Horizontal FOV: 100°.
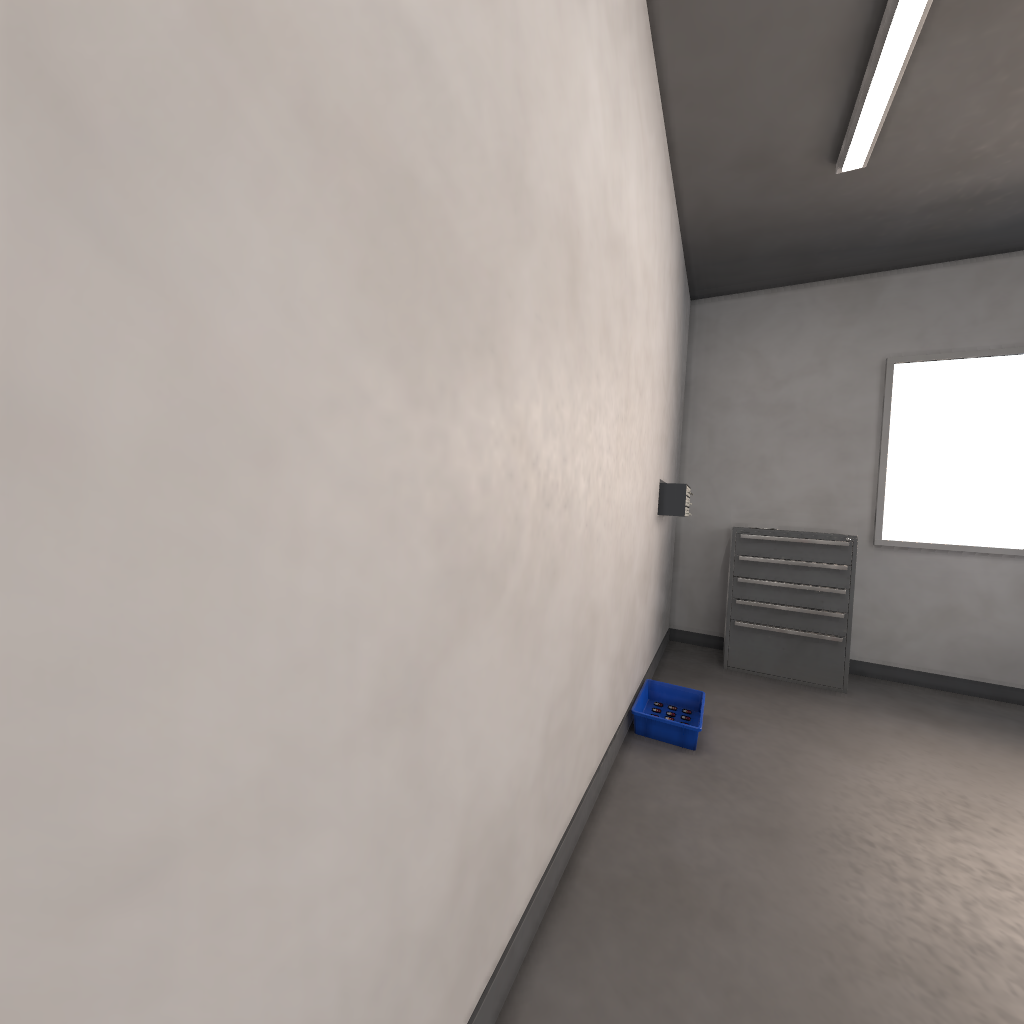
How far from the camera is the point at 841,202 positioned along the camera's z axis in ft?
7.647

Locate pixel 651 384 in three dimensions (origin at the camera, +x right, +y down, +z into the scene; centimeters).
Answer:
(67.3, -61.5, 204.2)

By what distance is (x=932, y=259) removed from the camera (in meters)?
2.765

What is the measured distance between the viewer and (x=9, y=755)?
236 millimetres

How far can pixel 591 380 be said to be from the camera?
117.0cm

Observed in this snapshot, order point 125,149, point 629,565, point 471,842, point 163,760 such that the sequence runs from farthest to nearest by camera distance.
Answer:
point 629,565
point 471,842
point 163,760
point 125,149

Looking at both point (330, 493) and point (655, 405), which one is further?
point (655, 405)

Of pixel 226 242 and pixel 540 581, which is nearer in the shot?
pixel 226 242

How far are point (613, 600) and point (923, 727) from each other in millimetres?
2031

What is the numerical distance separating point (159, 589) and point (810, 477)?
3.711 m

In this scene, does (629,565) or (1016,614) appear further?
(1016,614)

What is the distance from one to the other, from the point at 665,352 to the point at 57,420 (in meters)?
2.572

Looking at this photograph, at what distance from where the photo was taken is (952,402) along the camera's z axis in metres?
2.750

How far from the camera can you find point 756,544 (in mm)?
2820

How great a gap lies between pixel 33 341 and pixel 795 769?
2.391 m

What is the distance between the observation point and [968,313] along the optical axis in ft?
8.954

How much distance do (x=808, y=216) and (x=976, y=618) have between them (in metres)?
2.695

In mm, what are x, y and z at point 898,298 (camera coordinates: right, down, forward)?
(2636, -1456, 2887)

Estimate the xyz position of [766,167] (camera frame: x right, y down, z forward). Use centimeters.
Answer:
(128.3, -173.6, 213.3)

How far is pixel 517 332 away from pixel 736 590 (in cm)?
273.3

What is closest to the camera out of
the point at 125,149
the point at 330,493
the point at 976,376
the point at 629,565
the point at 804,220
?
the point at 125,149

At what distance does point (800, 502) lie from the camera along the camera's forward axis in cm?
311.2

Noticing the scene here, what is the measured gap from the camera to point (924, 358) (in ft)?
9.174
